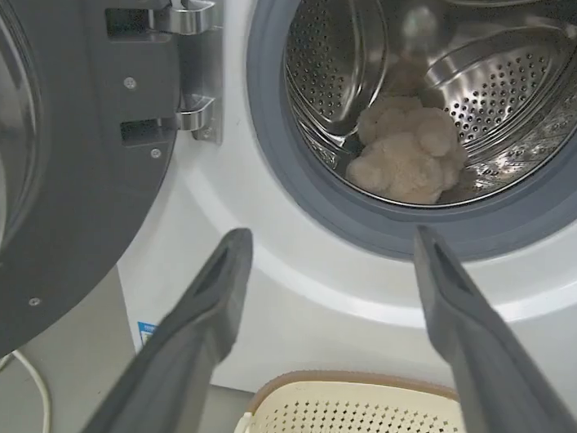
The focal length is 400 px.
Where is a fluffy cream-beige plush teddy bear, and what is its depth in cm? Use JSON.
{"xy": [408, 165], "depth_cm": 59.1}
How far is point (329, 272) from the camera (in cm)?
44.2
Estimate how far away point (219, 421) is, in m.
0.550
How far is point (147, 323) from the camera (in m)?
0.498
